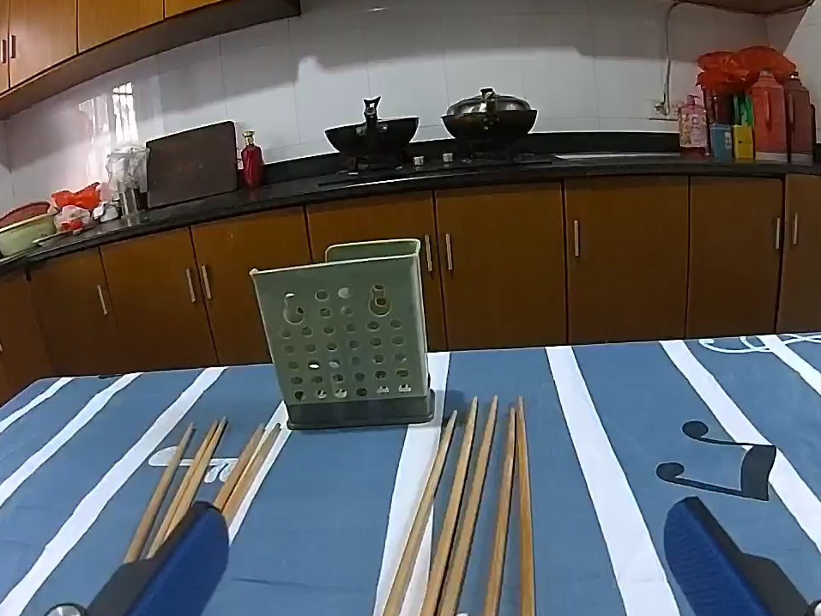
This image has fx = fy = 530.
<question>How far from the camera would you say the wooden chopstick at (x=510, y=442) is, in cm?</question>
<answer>Roughly 40.1 centimetres.</answer>
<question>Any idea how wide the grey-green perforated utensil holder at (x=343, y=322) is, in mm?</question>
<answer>Roughly 130 millimetres.</answer>
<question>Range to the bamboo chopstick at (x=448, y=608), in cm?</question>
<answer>Roughly 25.6 centimetres.</answer>
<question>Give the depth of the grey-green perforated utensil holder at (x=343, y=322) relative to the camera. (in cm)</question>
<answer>Roughly 41.2 centimetres.</answer>
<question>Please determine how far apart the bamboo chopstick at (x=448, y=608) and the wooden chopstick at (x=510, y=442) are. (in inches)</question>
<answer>Roughly 6.6 inches.</answer>
